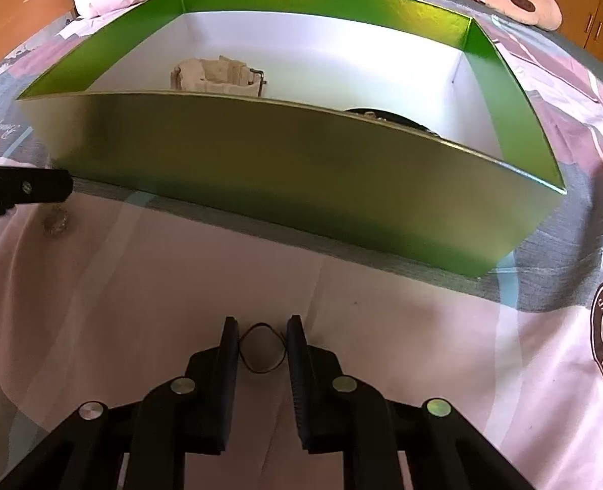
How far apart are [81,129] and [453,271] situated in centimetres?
20.5

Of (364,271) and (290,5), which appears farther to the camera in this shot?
(290,5)

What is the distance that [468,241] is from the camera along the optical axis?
0.405 ft

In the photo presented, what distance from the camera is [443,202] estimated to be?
0.109 metres

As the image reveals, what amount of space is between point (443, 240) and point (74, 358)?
181 millimetres

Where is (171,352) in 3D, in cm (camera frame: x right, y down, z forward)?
(-5.5, 4.7, 12.0)

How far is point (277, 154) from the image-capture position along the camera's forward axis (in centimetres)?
11.3

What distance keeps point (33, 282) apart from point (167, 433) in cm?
14.7

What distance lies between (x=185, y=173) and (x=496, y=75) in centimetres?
19.6

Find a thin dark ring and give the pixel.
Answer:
(262, 348)

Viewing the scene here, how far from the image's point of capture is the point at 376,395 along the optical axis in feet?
0.242

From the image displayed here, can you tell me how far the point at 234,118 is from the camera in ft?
0.335

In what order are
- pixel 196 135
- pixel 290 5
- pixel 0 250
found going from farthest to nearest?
pixel 290 5 → pixel 0 250 → pixel 196 135

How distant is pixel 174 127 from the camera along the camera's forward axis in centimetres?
11.1

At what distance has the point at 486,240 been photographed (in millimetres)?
118

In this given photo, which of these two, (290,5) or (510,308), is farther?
(290,5)

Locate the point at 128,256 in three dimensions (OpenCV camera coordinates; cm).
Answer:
(-8.8, 0.6, 14.2)

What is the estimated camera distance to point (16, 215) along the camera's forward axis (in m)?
0.151

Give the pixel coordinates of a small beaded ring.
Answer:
(56, 221)
